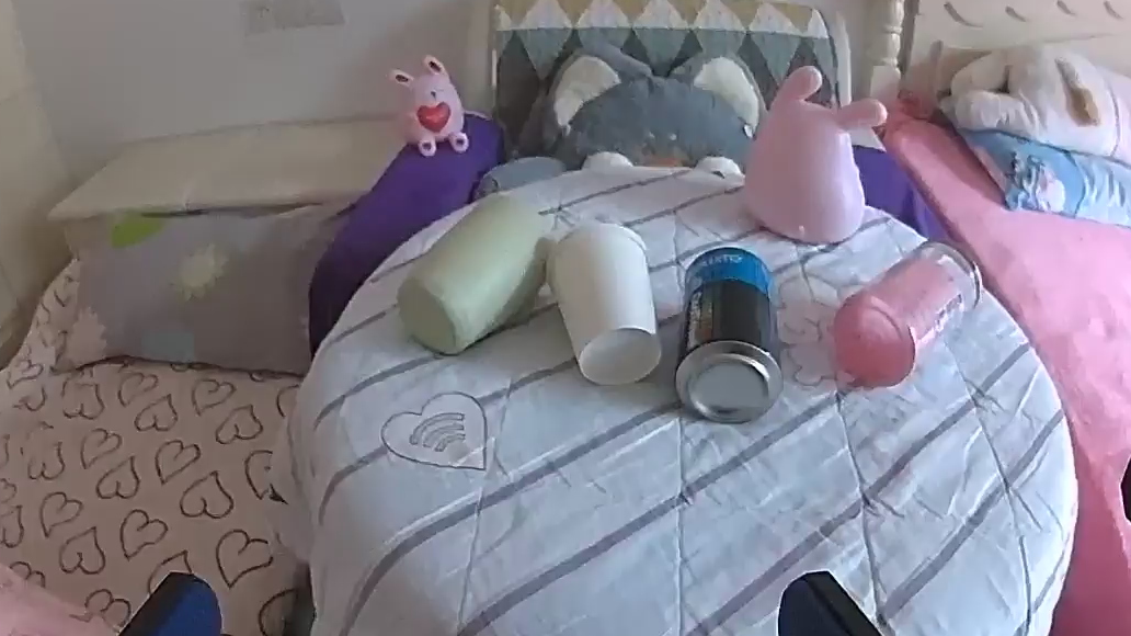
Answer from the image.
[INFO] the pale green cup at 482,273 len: 0.12 metres.
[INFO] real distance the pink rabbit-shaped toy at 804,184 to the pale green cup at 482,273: 0.30 metres.
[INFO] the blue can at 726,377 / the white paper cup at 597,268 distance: 0.11 metres.
